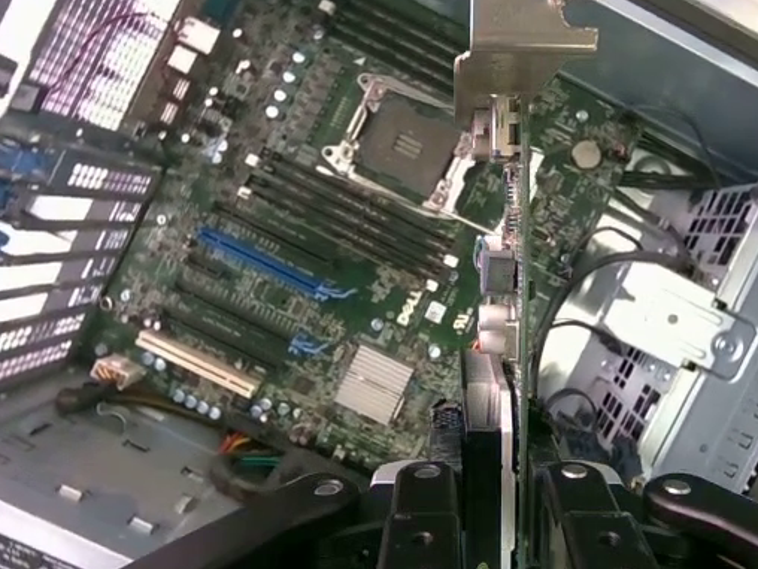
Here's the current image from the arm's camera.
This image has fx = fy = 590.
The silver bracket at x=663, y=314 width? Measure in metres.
0.047m.
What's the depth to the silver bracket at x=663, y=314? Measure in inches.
13.3in.
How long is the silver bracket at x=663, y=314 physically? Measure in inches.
3.3in.
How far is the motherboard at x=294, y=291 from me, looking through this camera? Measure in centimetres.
40.8cm.
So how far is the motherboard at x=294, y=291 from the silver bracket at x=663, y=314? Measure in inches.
9.6in.
